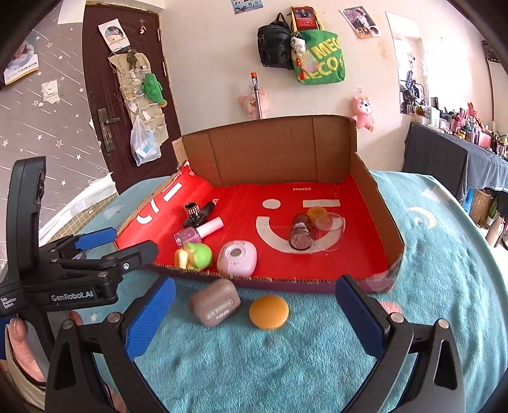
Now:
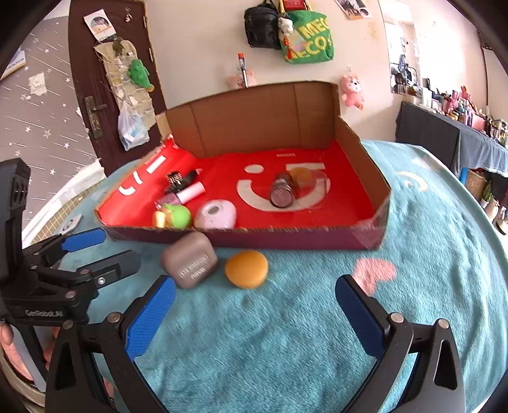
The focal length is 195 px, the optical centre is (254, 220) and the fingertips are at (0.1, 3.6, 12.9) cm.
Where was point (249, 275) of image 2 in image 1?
[271, 319]
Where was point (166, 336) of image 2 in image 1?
[192, 370]
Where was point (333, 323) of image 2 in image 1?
[344, 361]
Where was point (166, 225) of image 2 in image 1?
[189, 265]
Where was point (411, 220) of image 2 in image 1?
[419, 261]
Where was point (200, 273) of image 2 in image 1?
[224, 314]
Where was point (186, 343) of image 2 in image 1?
[211, 377]
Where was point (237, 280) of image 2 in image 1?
[259, 323]
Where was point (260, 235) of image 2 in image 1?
[283, 284]
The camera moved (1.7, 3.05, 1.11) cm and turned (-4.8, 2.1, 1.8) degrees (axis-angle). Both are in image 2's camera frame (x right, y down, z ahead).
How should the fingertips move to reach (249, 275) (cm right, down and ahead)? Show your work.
Match in image 1: (271, 319)
Lens distortion: too large to triangulate
Estimated depth ≈ 15.7 cm
Right of the camera = (x − centre x) × depth ÷ focal length = (249 − 254) × 15.7 ÷ 195 = -0.4 cm
Down from the camera = (y − centre y) × depth ÷ focal length = (275 − 220) × 15.7 ÷ 195 = 4.4 cm
Offset = (right, down, depth) − fingertips = (-0.4, 4.4, 15.7) − (0.1, 3.6, 12.9) = (-0.5, 0.8, 2.8) cm
Would the fingertips close on that exact spot? no
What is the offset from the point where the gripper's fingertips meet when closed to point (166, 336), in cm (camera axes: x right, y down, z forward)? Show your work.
Match in image 1: (192, 370)
Lens distortion: too large to triangulate
Estimated depth ≈ 13.6 cm
Right of the camera ≈ -7.7 cm
Down from the camera ≈ 10.2 cm
Offset = (right, down, depth) − fingertips = (-7.7, 10.2, 13.6) − (0.1, 3.6, 12.9) = (-7.8, 6.6, 0.7) cm
Would the fingertips close on that exact spot? no
